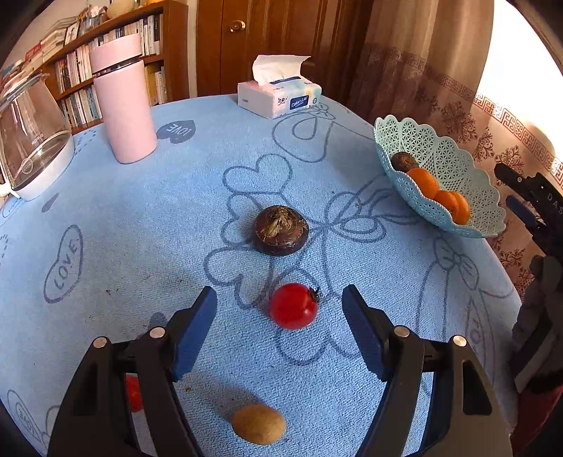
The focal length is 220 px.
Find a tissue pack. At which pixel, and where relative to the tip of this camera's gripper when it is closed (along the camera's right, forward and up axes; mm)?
[279, 93], offset (1, 152, 246)

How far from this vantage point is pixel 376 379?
0.358 ft

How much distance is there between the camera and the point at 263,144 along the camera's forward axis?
25.3 cm

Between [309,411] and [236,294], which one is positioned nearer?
[309,411]

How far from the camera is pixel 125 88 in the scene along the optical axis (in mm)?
150

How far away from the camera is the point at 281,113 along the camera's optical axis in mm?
313

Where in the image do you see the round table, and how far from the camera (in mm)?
[147, 218], 169 mm

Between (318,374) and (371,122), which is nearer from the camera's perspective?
(318,374)

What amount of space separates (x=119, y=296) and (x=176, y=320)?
8.9cm

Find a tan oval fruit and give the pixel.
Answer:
(258, 424)

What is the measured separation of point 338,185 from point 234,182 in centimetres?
10.9

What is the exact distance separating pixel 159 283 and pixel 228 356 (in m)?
0.071

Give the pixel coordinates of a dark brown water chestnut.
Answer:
[280, 230]

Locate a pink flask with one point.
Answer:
(123, 102)

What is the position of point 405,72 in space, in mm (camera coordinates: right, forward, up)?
(453, 516, 573)

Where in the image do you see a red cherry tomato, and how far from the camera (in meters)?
(293, 306), 0.119 meters

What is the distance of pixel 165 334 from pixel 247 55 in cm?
115.4

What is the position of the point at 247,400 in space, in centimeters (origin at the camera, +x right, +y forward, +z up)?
(-1.9, 9.8, -9.9)

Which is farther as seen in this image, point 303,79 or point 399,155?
point 303,79

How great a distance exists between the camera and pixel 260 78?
0.929 ft

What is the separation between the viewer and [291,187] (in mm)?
210

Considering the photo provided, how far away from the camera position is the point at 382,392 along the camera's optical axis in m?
0.103

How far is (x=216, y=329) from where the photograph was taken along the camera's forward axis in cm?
12.4
